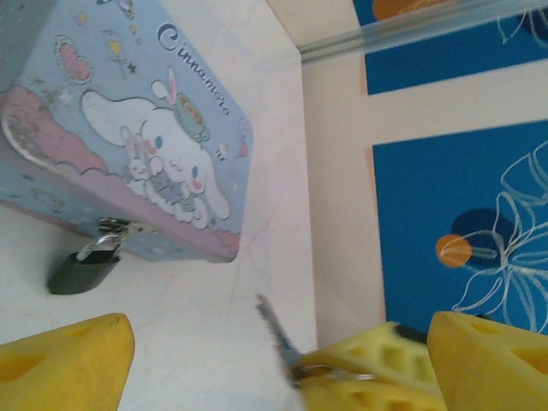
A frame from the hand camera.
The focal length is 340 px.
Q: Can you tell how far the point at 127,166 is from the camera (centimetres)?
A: 16.8
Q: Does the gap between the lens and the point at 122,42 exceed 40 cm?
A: no
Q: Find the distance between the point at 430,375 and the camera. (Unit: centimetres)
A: 11.9
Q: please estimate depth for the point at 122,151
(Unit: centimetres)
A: 16.6
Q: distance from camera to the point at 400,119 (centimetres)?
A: 69.9
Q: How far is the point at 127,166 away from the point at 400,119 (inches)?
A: 25.5
